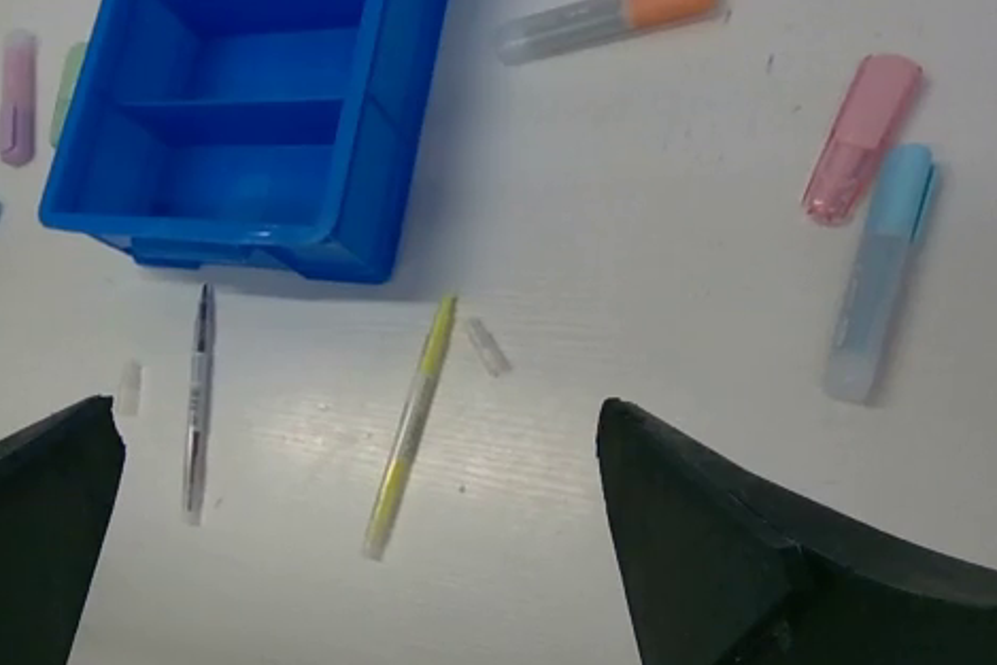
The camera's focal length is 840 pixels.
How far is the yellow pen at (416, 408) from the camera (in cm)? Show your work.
Physical span ~ 14.4 cm
Endpoints: (371, 557), (452, 295)
Span in pixels = sqrt((452 - 371)**2 + (557 - 295)**2) = 274 px
Depth = focal length * physical span / span in pixels = 840 * 14.4 / 274 = 44.1 cm
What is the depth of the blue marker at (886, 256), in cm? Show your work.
Physical span ~ 11.8 cm
Endpoints: (847, 399), (917, 145)
Span in pixels = sqrt((917 - 847)**2 + (399 - 145)**2) = 263 px
Depth = focal length * physical span / span in pixels = 840 * 11.8 / 263 = 37.7 cm
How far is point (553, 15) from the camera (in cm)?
46.6
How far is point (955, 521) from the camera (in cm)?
33.6
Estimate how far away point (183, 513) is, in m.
0.485
